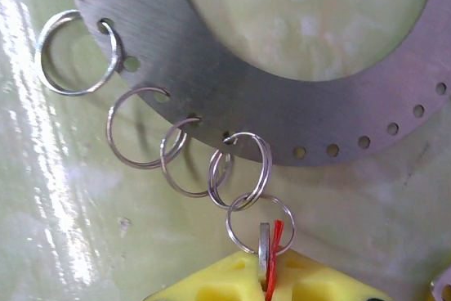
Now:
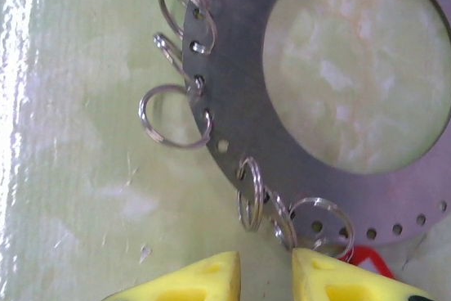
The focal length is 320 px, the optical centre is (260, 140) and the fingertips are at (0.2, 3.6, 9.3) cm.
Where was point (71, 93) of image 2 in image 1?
out of view
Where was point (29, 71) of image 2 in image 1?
out of view
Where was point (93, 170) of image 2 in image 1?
[42, 157]
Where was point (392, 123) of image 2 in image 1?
[374, 25]
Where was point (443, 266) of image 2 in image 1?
[450, 171]
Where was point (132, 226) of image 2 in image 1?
[102, 202]
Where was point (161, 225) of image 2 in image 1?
[132, 195]
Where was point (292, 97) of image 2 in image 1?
[244, 22]
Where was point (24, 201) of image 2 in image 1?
out of view
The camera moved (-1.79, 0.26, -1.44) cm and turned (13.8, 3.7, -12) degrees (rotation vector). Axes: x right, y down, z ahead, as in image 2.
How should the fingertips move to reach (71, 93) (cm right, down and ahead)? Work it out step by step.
In image 1: out of view, so can't triangulate
Depth: about 9.7 cm
Right of the camera = (x - centre x) * depth / focal length = (71 - 260) * 9.7 / 320 = -5.7 cm
Down from the camera = (y - centre y) * depth / focal length = (93 - 140) * 9.7 / 320 = -1.4 cm
From the fingertips = (right, down, depth) - fingertips = (-5.7, -1.4, 9.7) - (0.2, 3.6, 9.3) = (-5.9, -5.0, 0.4) cm
Between the fingers? no
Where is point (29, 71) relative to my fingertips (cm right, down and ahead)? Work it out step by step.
In image 1: out of view, so can't triangulate
Depth: about 9.4 cm
Right of the camera: about -7.0 cm
Down from the camera: about -2.1 cm
From the fingertips = (right, down, depth) - fingertips = (-7.0, -2.1, 9.4) - (0.2, 3.6, 9.3) = (-7.2, -5.7, 0.1) cm
Between the fingers? no
